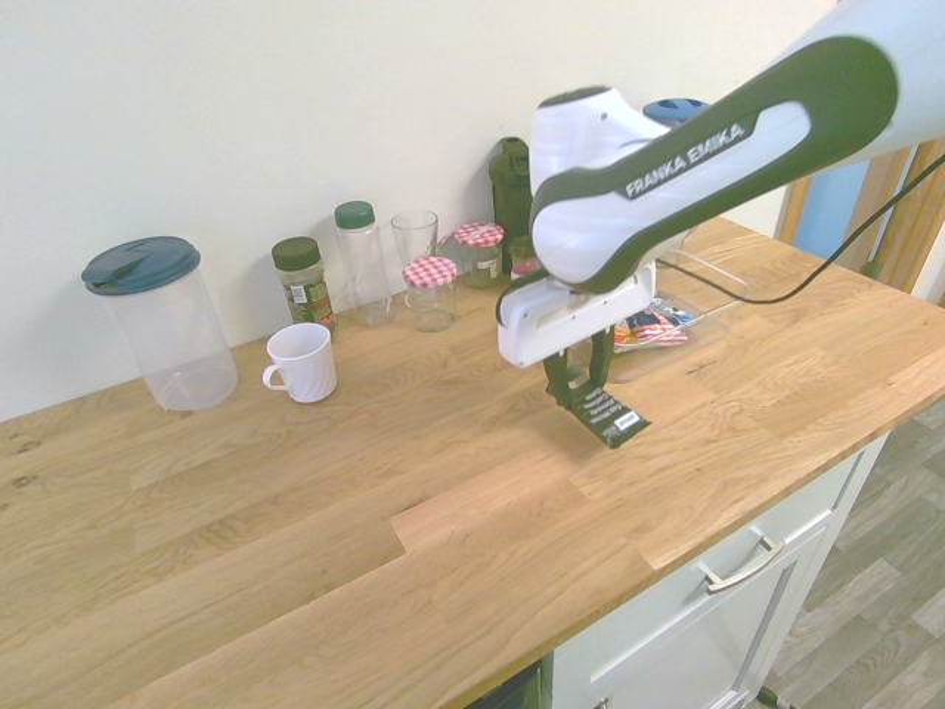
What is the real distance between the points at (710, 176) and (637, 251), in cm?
7.2
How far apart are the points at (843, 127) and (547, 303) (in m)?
0.316
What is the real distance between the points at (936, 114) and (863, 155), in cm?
3.5
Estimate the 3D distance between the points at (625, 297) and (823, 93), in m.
0.355
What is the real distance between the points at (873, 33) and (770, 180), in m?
0.081
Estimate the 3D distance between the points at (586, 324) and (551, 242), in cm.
20.9
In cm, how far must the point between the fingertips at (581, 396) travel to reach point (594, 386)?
2.3
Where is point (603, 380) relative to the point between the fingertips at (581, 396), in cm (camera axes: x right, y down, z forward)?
2.5, -2.0, -1.0
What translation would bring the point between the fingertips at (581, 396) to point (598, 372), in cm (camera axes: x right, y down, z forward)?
1.9, -3.0, -1.4
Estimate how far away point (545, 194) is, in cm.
44.6
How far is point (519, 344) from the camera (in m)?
0.593
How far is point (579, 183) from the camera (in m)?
0.418
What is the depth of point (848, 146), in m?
0.308
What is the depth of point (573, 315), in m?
0.617
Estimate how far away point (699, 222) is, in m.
0.374
